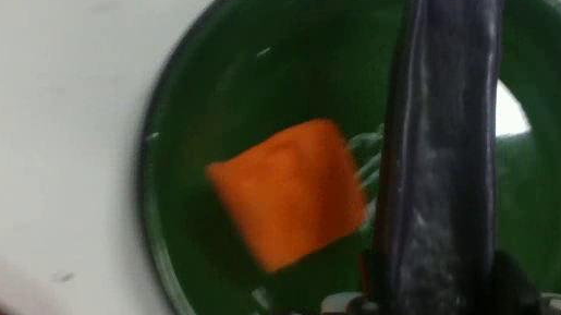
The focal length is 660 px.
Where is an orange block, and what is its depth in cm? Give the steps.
Position in the image: (288, 190)
Edges: (237, 220), (355, 161)
Size in the image = √((355 − 237)² + (220 − 161)²) = 132 px
Real size ≈ 5.1 cm
Depth = focal length × real size / size in the image = 660 × 5.1 / 132 = 25.5 cm
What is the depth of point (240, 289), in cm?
29.2
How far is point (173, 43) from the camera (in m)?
0.312
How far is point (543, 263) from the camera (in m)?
0.311
